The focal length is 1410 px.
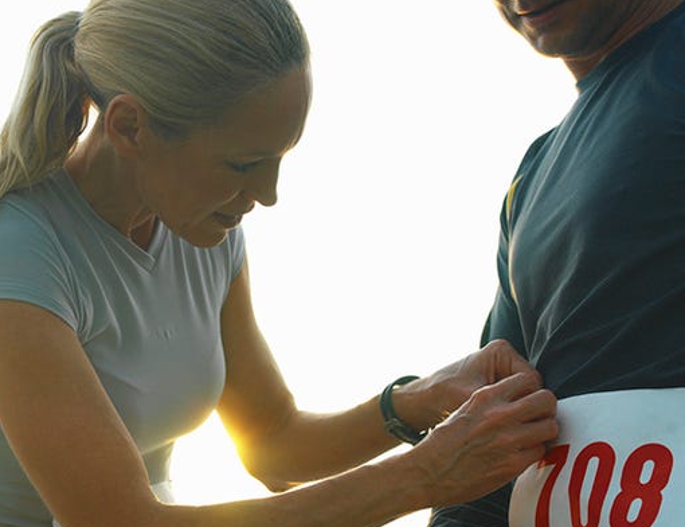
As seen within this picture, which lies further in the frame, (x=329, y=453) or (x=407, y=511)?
(x=329, y=453)

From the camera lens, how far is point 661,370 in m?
1.21

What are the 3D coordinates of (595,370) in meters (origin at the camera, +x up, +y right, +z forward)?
(-0.09, 0.22, 1.25)

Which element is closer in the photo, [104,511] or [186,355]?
[104,511]

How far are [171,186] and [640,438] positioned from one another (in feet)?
1.79

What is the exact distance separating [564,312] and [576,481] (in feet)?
0.52

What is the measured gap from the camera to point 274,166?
1.47 meters

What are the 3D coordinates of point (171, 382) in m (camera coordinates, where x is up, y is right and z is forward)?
(-0.13, -0.19, 1.53)

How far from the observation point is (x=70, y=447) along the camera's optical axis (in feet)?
4.29

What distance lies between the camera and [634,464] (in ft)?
3.92

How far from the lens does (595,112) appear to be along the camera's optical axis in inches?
53.5

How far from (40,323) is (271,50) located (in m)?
0.35

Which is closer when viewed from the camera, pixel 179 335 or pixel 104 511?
pixel 104 511

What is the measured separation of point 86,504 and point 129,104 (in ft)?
1.33

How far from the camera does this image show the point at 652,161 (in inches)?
49.0

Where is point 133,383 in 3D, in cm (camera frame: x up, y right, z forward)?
(-13, -22, 148)

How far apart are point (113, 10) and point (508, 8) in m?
0.41

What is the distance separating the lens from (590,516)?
123 cm

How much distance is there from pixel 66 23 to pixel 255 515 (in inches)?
22.9

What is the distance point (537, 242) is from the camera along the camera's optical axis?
135 centimetres

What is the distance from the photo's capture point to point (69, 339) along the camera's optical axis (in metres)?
1.34
